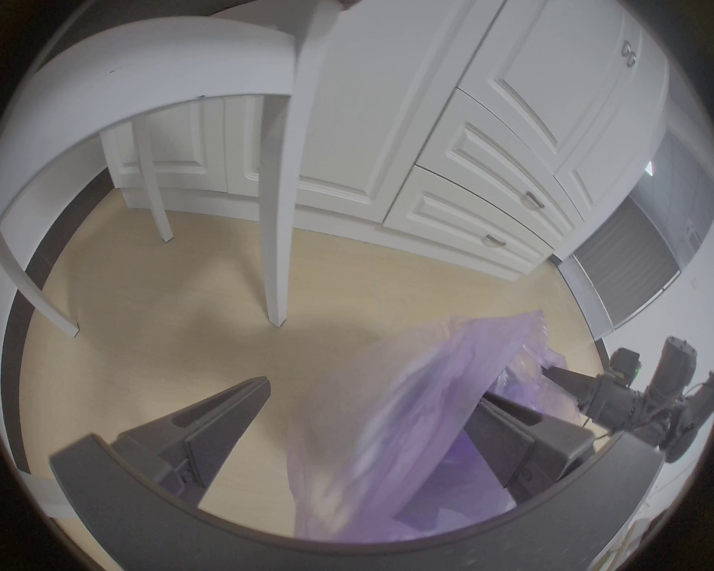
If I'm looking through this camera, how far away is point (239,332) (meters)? About 0.318 m.
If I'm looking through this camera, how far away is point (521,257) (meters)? About 0.646 m.
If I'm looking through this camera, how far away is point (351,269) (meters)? About 0.496 m.
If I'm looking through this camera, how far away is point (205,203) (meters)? About 0.406 m.
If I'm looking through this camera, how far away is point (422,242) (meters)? About 0.580 m.
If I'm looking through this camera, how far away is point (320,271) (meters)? About 0.459 m.
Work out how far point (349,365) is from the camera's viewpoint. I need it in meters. About 0.345 m.
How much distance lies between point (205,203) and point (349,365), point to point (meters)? About 0.539 m.
